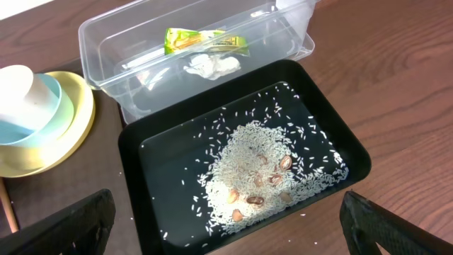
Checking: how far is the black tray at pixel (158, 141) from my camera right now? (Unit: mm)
333
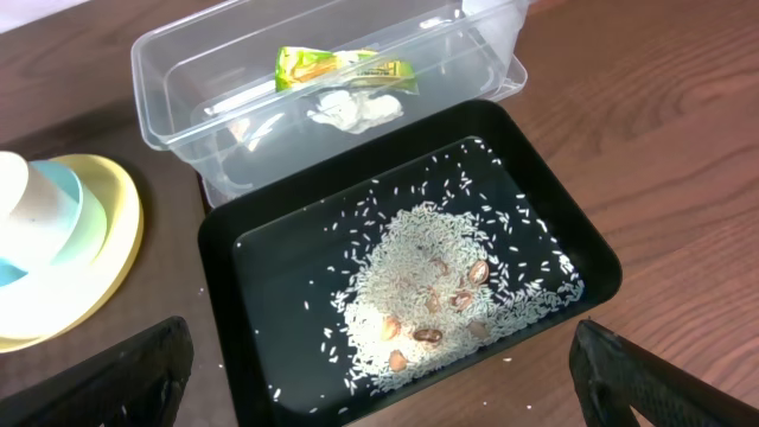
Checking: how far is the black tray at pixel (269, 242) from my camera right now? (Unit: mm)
329
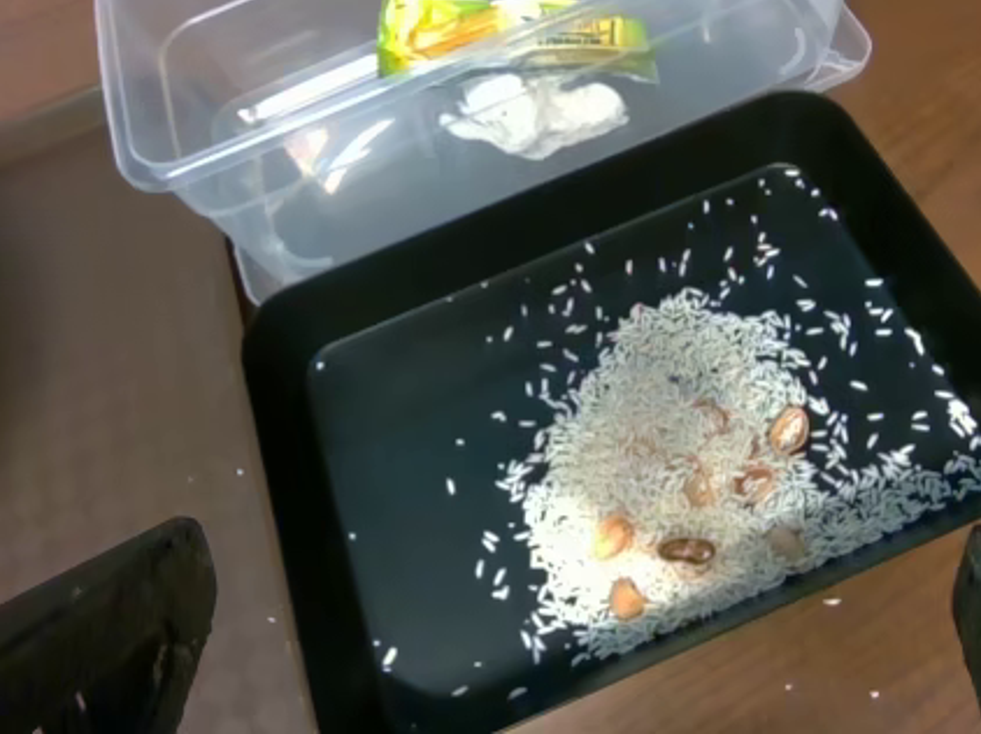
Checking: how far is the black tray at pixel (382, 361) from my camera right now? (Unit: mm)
331
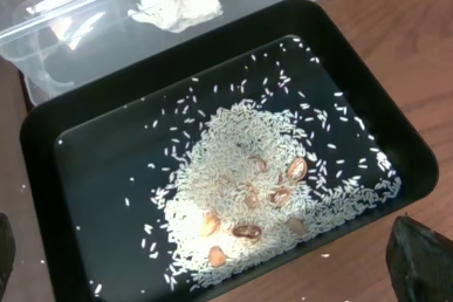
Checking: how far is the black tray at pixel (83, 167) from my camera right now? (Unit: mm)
320
